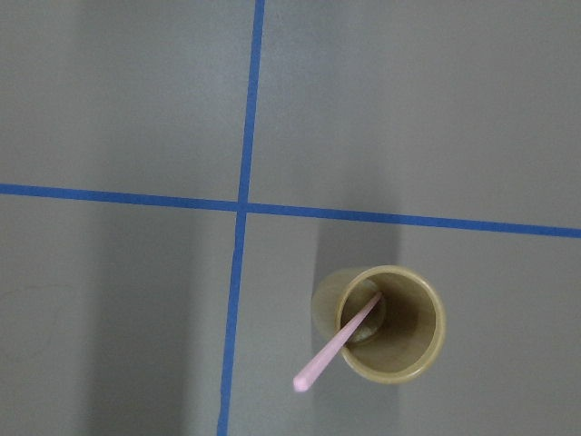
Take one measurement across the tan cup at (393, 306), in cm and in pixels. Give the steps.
Real size ≈ 7.8 cm
Endpoints: (342, 353), (424, 280)
Apparent size = √((424 − 342)² + (353 − 280)²) = 110 px
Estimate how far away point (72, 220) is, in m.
0.408
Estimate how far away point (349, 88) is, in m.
0.444
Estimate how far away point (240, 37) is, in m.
0.440
